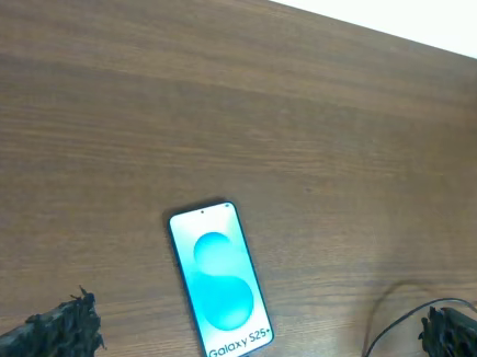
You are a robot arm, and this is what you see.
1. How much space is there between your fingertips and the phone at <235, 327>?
Looks like 288 millimetres.
